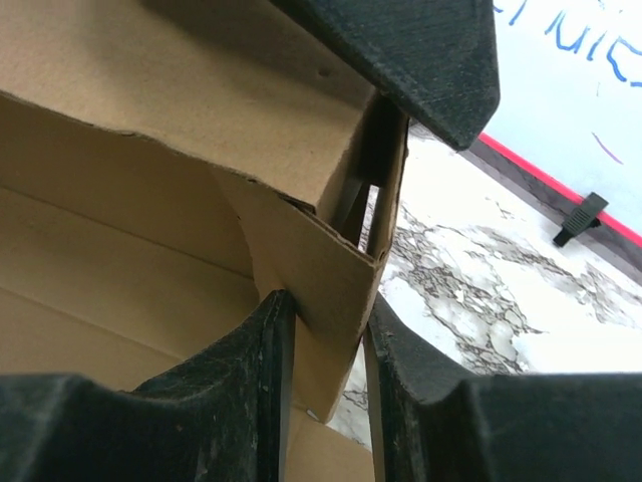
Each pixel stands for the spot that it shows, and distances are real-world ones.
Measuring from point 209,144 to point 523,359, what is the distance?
233mm

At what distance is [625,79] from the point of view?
27.8 centimetres

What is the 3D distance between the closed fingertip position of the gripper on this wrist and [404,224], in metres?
0.17

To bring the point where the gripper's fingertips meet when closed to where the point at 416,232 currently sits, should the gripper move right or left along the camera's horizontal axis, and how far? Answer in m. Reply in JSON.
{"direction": "right", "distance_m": 0.064}

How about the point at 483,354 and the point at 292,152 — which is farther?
the point at 483,354

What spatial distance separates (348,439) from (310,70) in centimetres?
18.5

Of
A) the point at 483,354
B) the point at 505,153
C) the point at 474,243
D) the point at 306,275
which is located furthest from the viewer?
the point at 505,153

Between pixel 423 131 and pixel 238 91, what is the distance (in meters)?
0.30

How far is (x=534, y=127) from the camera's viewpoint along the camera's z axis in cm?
30.7

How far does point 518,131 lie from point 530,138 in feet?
0.03

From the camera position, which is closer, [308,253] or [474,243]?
[308,253]

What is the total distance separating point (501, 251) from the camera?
0.971ft

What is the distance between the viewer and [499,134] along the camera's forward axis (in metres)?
0.32

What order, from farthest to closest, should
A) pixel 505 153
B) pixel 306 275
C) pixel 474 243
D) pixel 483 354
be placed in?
1. pixel 505 153
2. pixel 474 243
3. pixel 483 354
4. pixel 306 275

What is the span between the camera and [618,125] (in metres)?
0.28

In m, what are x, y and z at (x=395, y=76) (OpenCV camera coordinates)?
(0.013, -0.028, 0.073)

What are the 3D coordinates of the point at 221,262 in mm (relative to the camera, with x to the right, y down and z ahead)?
(-57, 12, 254)

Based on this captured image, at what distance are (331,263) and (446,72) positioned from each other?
0.152 ft

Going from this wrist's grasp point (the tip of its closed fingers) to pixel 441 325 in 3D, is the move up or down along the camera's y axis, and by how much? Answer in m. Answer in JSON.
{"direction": "down", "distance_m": 0.032}

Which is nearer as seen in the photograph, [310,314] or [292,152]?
[292,152]

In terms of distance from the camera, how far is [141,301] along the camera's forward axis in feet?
0.81

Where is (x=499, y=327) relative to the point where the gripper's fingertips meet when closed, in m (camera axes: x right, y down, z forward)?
(0.107, 0.034, 0.113)

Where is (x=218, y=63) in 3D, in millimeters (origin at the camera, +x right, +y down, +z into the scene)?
(-23, -39, 97)

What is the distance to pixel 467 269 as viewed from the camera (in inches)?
11.26

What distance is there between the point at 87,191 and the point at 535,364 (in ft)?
0.89

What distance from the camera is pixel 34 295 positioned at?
0.25 metres

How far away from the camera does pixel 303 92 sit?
3.72 inches
